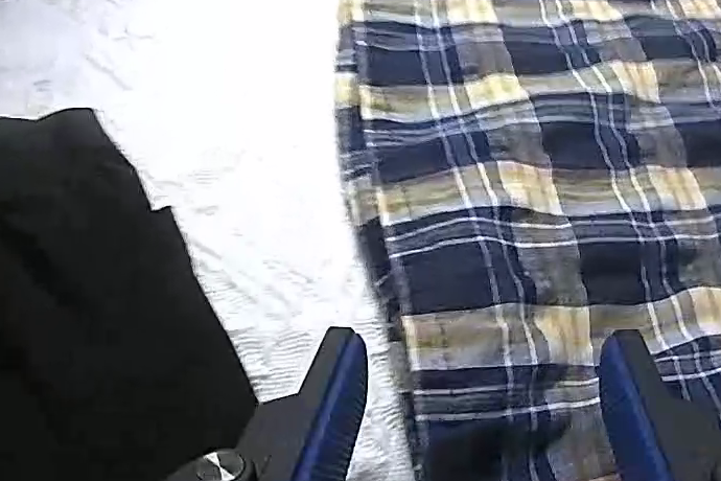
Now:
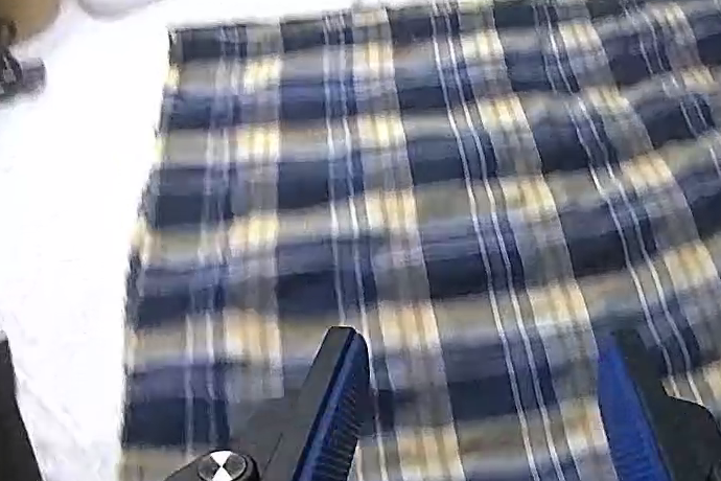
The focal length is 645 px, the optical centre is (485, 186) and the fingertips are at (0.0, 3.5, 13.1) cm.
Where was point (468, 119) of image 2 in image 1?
[672, 10]
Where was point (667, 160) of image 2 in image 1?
out of view
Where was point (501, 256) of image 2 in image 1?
out of view
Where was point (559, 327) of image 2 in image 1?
out of view
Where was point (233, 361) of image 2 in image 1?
[518, 207]
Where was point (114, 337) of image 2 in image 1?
[335, 198]
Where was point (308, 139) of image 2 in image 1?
[522, 11]
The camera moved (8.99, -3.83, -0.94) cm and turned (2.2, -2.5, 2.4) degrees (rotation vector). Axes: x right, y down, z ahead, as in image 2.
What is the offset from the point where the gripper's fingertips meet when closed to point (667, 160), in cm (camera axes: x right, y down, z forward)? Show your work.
Match in image 1: out of view, so can't triangulate
Depth ≈ 24.0 cm
Right of the camera = (x − centre x) × depth ÷ focal length = (667 − 485) × 24.0 ÷ 645 = 6.8 cm
Down from the camera = (y − centre y) × depth ÷ focal length = (160 − 186) × 24.0 ÷ 645 = -1.0 cm
From the fingertips = (right, down, depth) − fingertips = (6.8, -1.0, 24.0) − (0.0, 3.5, 13.1) = (6.8, -4.5, 10.9) cm
Is that point where the fingertips would close? no
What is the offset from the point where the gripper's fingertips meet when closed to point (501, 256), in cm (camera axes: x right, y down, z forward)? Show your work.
Match in image 1: out of view, so can't triangulate
Depth ≈ 21.3 cm
Right of the camera = (x − centre x) × depth ÷ focal length = (501 − 485) × 21.3 ÷ 645 = 0.5 cm
Down from the camera = (y − centre y) × depth ÷ focal length = (256 − 186) × 21.3 ÷ 645 = 2.3 cm
From the fingertips = (right, down, depth) − fingertips = (0.5, 2.3, 21.3) − (0.0, 3.5, 13.1) = (0.5, -1.2, 8.2) cm
Is that point where the fingertips would close? no
